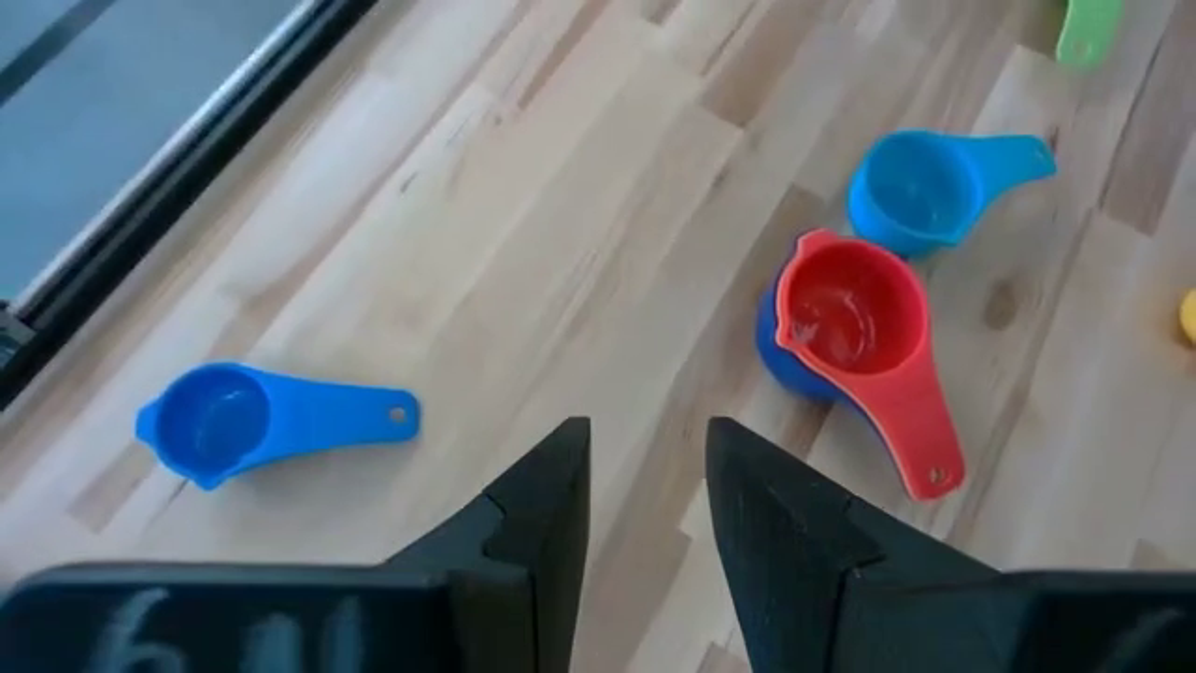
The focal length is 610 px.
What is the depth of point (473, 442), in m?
0.345
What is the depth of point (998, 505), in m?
0.342
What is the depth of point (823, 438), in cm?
35.1
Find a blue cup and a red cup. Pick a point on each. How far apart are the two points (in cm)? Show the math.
Blue cup: at (238, 417), depth ≈ 33.4 cm
Red cup: at (853, 309), depth ≈ 34.9 cm
Difference across the image ≈ 35.2 cm
Depth difference = 34.9 − 33.4 = 1.5 cm
Distance = √(difference across the image² + depth difference²) = √(35.2² + 1.5²) = 35.2 cm
